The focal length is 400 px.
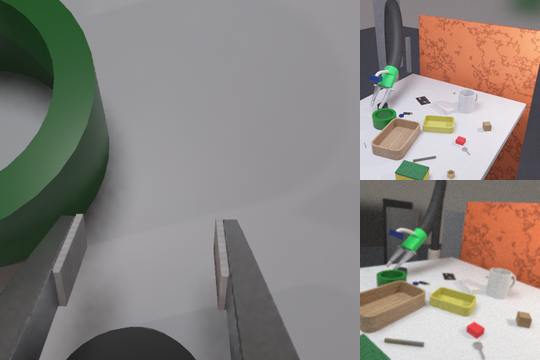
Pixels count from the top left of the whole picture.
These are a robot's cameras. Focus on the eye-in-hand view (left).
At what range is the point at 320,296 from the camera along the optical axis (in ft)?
0.520

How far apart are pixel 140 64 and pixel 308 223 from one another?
104 mm

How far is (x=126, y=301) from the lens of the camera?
0.153 metres

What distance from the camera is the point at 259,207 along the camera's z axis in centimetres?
16.9

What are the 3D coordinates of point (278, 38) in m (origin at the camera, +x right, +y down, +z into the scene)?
(0.049, -0.070, 0.199)

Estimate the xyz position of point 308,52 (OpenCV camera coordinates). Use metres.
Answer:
(0.063, -0.063, 0.198)

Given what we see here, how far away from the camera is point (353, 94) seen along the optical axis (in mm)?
191

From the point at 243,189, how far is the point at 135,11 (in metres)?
0.103

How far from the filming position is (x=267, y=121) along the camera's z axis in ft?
0.601

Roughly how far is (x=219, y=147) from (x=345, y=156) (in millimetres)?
57

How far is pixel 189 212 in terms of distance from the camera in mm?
166

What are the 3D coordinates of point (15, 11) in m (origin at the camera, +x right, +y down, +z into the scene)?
(-0.056, -0.057, 0.138)

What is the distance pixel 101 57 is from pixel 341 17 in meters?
0.124

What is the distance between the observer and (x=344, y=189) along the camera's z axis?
0.175 metres

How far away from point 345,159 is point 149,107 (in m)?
0.091

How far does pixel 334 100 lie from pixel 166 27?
88 millimetres

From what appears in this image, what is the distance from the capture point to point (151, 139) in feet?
0.578

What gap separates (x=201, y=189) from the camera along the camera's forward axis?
170mm
